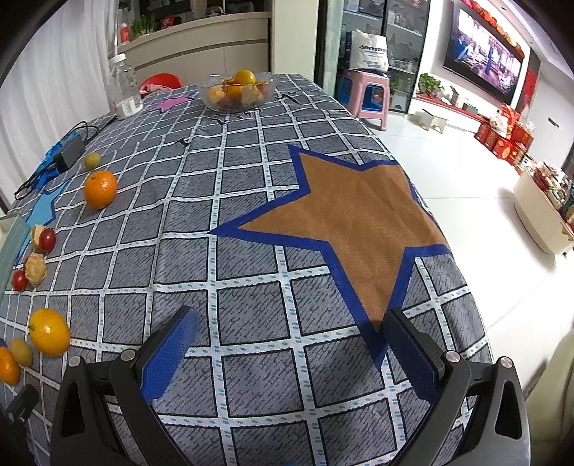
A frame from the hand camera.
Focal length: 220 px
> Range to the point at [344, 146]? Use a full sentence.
In camera coordinates, the point at [344, 146] has a depth of 20.3 cm.
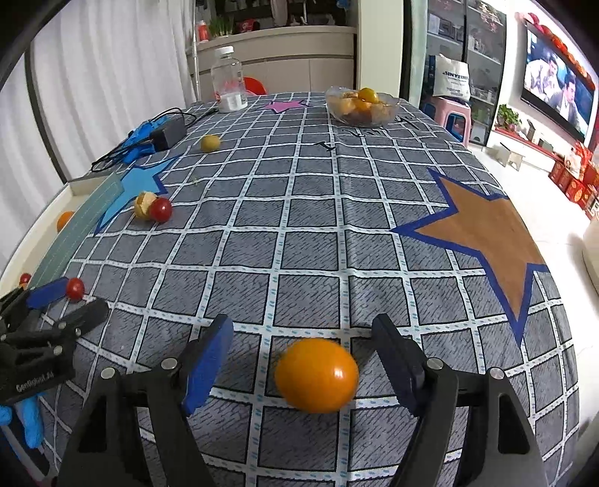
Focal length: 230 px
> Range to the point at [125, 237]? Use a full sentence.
In camera coordinates, the point at [125, 237] has a depth of 17.9 cm.
